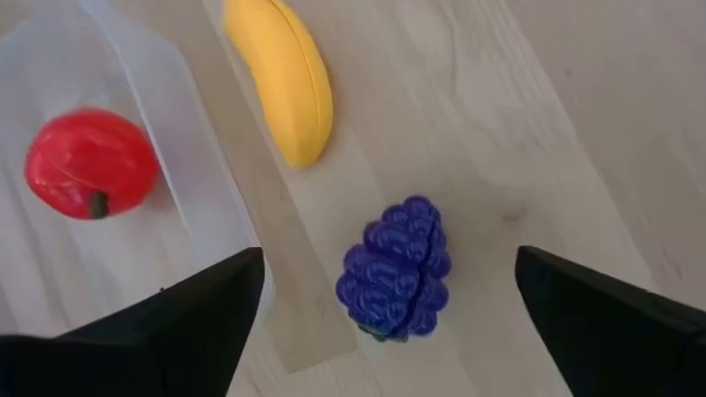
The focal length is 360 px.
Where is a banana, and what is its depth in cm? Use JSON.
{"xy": [266, 29], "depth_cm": 17.3}
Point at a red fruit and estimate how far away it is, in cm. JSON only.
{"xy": [92, 169], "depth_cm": 17.8}
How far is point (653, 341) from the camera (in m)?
0.062
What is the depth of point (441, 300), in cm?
15.8
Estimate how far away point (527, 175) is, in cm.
18.1
